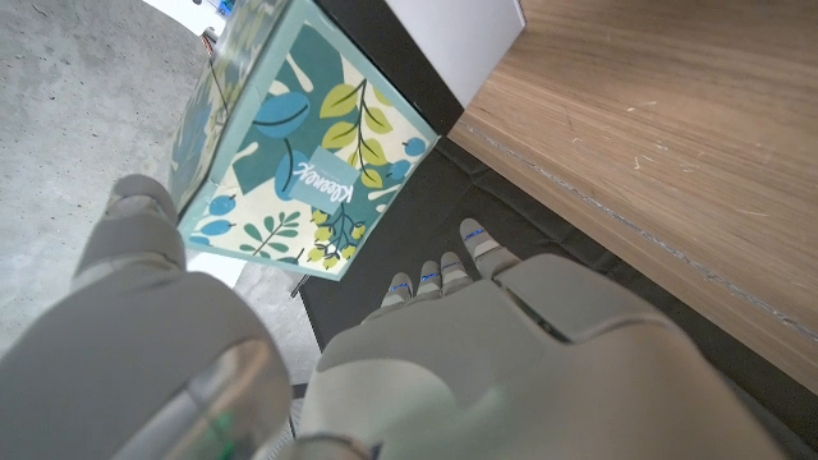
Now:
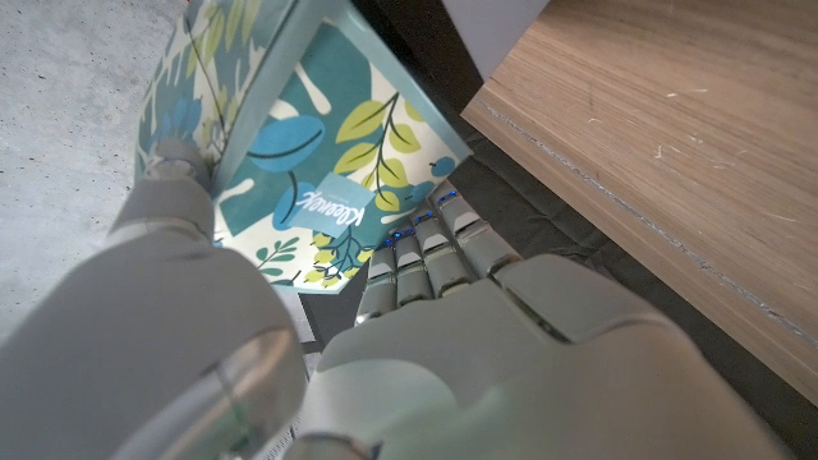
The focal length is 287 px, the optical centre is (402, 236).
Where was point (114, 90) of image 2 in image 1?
[153, 142]
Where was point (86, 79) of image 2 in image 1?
[130, 135]
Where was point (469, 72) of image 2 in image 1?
[449, 98]
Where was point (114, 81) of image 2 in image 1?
[154, 135]
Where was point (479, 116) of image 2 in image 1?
[480, 147]
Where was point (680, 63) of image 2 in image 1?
[628, 81]
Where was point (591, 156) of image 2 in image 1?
[582, 174]
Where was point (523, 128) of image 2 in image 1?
[520, 154]
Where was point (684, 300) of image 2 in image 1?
[706, 320]
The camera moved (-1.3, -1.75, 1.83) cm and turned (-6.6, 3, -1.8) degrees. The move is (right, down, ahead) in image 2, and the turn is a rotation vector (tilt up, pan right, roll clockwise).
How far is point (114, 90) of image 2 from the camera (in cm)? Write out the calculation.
Same point in image 1: (153, 142)
Lens distortion: small, but non-square pixels can throw off triangulation
Depth by eye ≈ 64.2 cm
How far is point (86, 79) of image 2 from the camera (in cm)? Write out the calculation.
Same point in image 1: (130, 135)
Lens distortion: small, but non-square pixels can throw off triangulation
Depth by eye ≈ 60.8 cm
